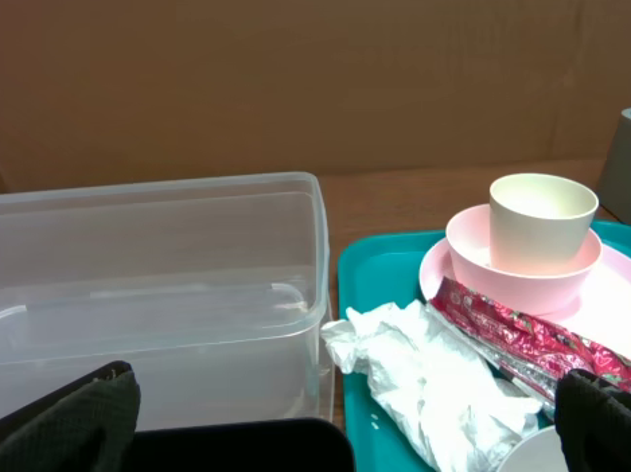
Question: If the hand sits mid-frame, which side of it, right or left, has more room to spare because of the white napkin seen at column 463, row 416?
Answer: Left.

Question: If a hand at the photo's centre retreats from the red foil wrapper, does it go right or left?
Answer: Left.

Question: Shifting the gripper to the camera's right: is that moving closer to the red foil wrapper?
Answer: Yes.

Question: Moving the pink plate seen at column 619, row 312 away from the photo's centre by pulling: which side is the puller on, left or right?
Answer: Right.

